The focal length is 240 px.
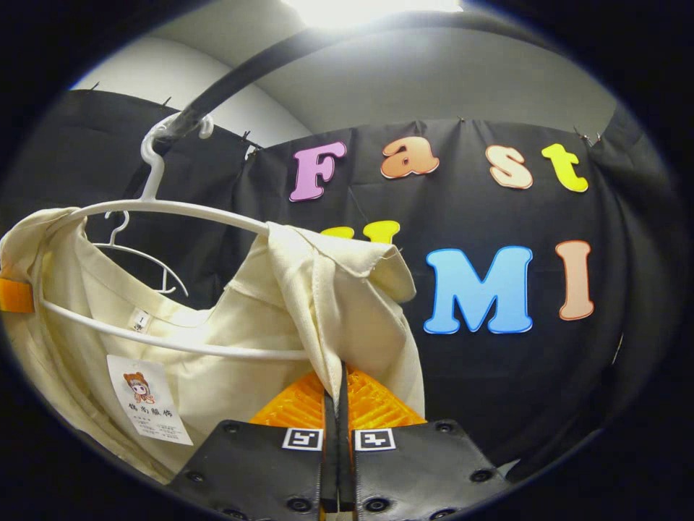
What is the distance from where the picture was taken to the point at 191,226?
32.98 inches

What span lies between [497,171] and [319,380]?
922 mm

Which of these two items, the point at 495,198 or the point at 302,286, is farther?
the point at 495,198

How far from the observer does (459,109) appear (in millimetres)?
1542

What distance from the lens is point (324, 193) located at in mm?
882

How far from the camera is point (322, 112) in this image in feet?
6.349

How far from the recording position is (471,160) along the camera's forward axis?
2.348 ft

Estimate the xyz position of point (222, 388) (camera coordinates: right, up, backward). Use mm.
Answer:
(-86, -102, -121)

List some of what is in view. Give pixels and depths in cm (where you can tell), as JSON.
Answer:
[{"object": "black rail", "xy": [249, 72]}, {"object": "cream shirt", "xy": [220, 325], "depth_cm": 14.0}, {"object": "printed tag", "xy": [147, 398]}, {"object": "empty white hanger", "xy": [140, 253]}]

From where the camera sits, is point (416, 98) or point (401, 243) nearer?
point (401, 243)

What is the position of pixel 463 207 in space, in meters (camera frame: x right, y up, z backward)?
(0.389, 0.201, -0.685)

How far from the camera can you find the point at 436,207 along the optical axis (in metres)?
0.718

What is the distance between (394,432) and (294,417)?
0.044m

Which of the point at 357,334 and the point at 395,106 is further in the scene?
the point at 395,106

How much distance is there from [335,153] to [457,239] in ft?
2.151

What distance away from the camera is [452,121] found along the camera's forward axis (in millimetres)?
780

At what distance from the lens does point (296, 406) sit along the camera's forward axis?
0.087 metres

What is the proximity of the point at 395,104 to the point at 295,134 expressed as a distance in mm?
1050
